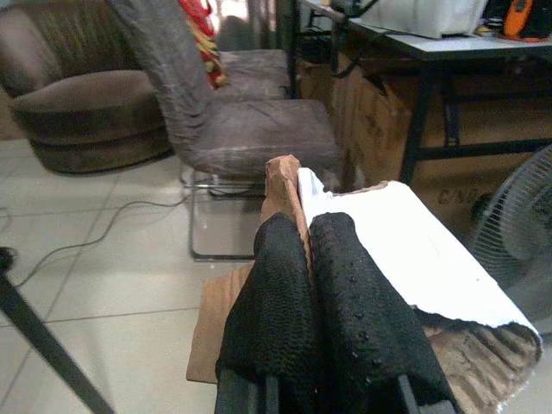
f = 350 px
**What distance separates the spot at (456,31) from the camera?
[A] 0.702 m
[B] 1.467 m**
[A] 0.702 m

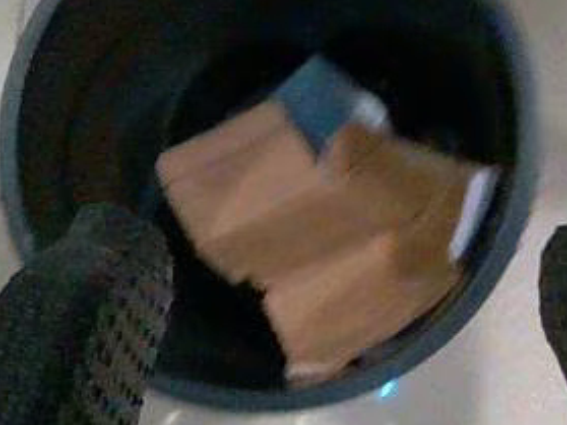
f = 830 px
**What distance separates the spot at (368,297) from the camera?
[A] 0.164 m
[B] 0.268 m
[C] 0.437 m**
[C] 0.437 m

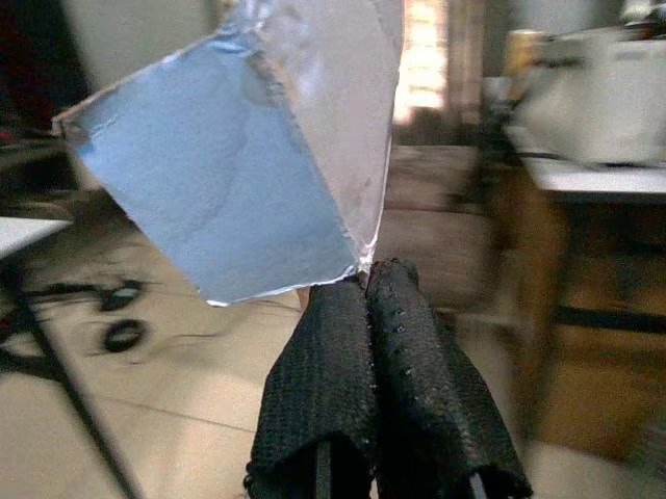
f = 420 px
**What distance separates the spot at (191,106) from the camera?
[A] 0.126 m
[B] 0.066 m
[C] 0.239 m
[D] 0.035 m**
[B] 0.066 m

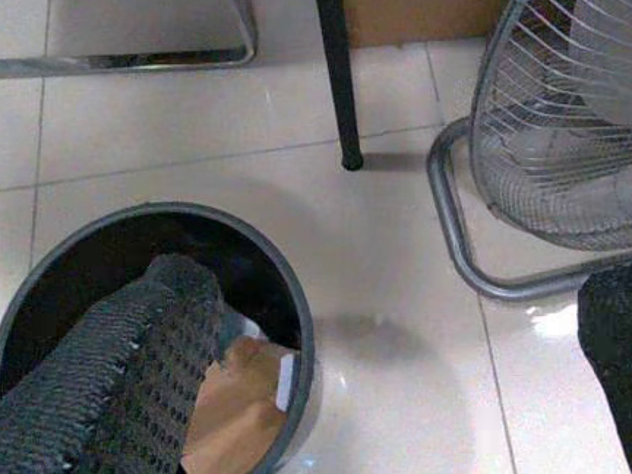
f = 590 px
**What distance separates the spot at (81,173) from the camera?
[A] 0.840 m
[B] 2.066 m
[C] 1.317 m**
[A] 0.840 m

